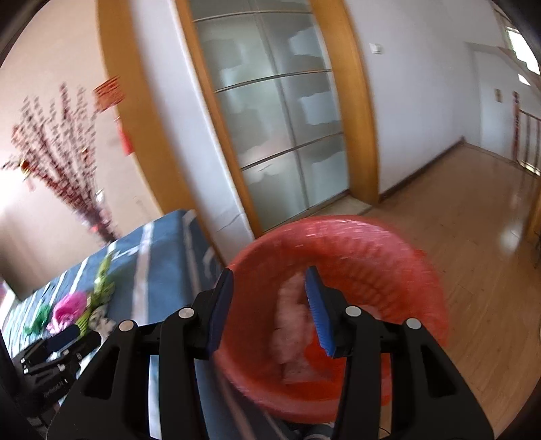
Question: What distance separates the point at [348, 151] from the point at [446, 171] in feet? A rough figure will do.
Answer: 4

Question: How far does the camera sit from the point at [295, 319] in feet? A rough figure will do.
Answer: 1

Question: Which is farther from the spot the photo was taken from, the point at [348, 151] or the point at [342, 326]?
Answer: point at [348, 151]

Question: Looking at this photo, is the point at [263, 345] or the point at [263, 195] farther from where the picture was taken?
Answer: point at [263, 195]

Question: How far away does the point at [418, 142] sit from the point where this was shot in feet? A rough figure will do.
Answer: 5

